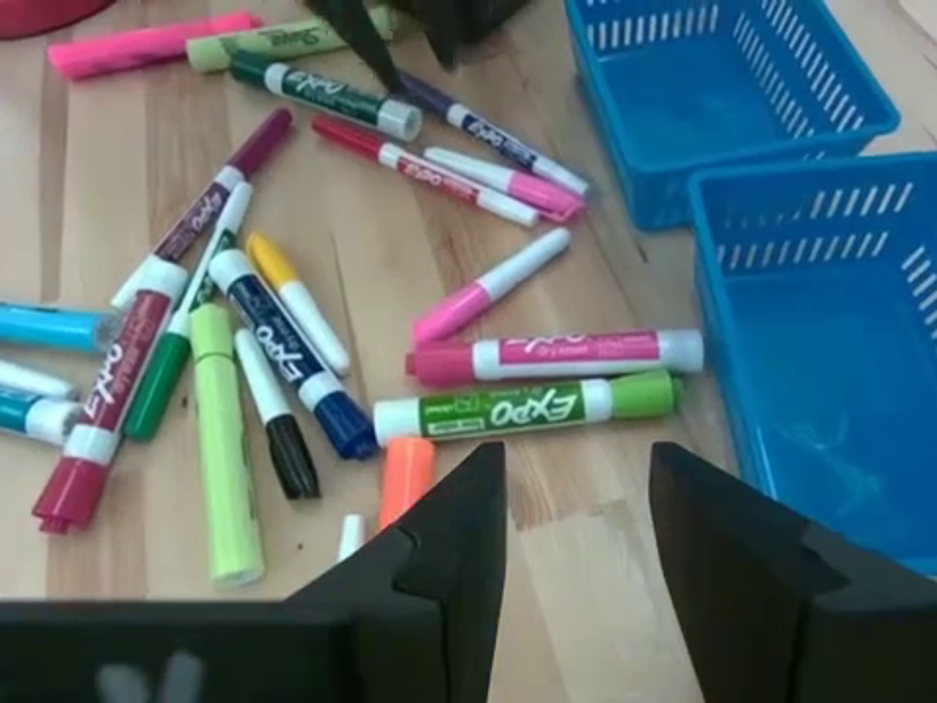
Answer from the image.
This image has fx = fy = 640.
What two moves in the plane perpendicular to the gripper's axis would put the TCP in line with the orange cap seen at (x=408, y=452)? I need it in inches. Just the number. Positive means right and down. (-2.1, 2.5)
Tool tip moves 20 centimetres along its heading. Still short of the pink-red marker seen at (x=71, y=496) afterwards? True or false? False.
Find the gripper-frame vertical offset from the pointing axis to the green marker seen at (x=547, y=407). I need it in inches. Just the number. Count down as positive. 1.9
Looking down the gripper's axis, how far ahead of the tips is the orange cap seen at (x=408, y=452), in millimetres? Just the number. 117
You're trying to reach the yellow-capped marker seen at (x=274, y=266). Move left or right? left
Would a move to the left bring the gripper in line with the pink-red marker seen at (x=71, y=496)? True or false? True.
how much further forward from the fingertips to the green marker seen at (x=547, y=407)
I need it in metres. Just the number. 0.129
